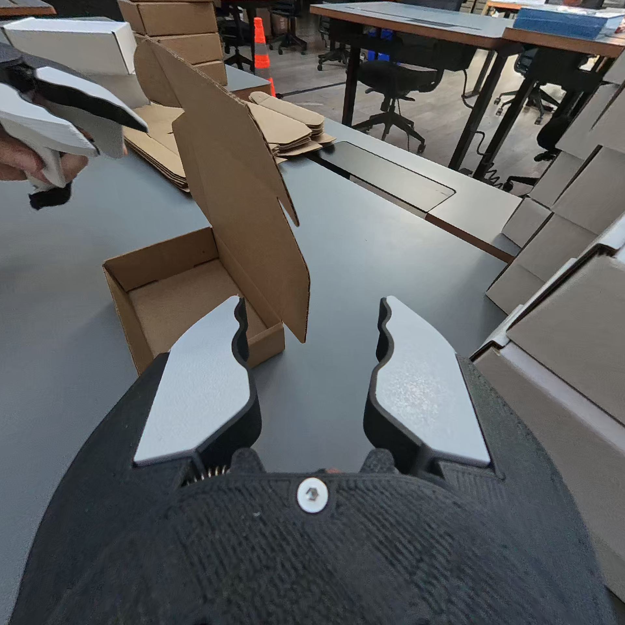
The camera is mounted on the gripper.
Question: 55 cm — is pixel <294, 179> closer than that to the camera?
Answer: Yes.

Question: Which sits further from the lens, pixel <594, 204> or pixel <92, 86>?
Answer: Pixel <92, 86>.

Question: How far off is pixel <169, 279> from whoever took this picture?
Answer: 28.6 cm.

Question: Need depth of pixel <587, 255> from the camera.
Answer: 9.2 cm.

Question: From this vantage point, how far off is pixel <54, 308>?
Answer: 25.7 cm.

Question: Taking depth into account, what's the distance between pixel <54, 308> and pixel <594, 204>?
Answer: 46.0 cm.

